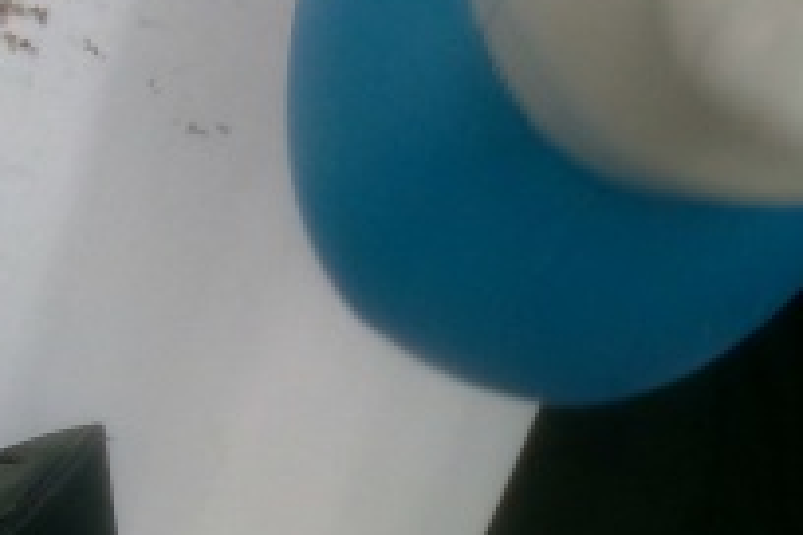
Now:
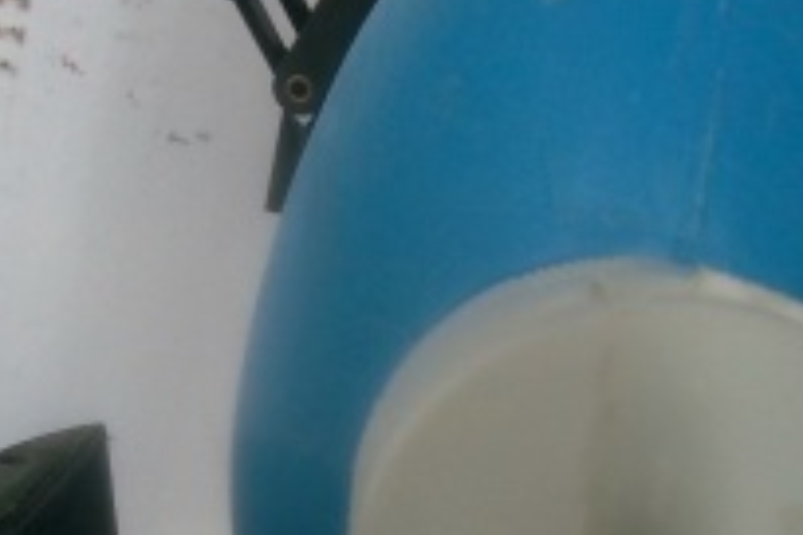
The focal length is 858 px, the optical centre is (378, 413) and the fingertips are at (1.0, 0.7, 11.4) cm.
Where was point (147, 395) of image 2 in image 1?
[145, 390]
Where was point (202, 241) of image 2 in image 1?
[215, 235]
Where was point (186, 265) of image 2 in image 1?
[197, 258]
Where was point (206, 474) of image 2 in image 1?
[197, 471]
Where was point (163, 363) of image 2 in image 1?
[165, 358]
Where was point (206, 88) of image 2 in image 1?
[228, 80]
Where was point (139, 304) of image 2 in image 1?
[145, 296]
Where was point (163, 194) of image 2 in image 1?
[178, 185]
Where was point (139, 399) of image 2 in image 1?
[137, 394]
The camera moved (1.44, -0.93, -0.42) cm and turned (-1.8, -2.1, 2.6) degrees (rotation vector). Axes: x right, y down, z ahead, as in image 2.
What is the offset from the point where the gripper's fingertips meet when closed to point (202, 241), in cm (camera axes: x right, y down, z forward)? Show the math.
In image 1: (215, 235)
Lens distortion: small
Without the rotation = (215, 235) rotated by (1.8, 2.1, -2.6) degrees = (238, 215)
Disparity in x = 238 - 202 = 36 px
Pixels from centre = 238 - 378 = -140 px
Depth = (focal length * move right - pixels from centre * move ahead) / disparity = (858 * 1.44 - (-140) * (-0.42)) / 36 = (1235.52 - 58.8) / 36 = 1176.72 / 36 = 32.7 cm
Right of the camera = (x - centre x) * depth / focal length = (202 - 378) * 32.7 / 858 = -6.7 cm
Down from the camera = (y - centre y) * depth / focal length = (241 - 413) * 32.7 / 858 = -6.6 cm
Offset = (right, down, depth) - fingertips = (-6.7, -6.6, 32.7) - (1.0, 0.7, 11.4) = (-7.7, -7.3, 21.3) cm
Is that point where the fingertips would close? no
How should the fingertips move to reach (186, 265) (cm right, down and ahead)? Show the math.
In image 1: (197, 258)
Lens distortion: small
Without the rotation = (197, 258) rotated by (1.8, 2.1, -2.6) degrees = (221, 239)
Disparity in x = 221 - 186 = 35 px
Pixels from centre = 221 - 378 = -157 px
Depth = (focal length * move right - pixels from centre * move ahead) / disparity = (858 * 1.44 - (-157) * (-0.42)) / 35 = (1235.52 - 65.94) / 35 = 1169.58 / 35 = 33.4 cm
Right of the camera = (x - centre x) * depth / focal length = (186 - 378) * 33.4 / 858 = -7.5 cm
Down from the camera = (y - centre y) * depth / focal length = (265 - 413) * 33.4 / 858 = -5.8 cm
Offset = (right, down, depth) - fingertips = (-7.5, -5.8, 33.4) - (1.0, 0.7, 11.4) = (-8.5, -6.5, 22.0) cm
Is that point where the fingertips would close? no
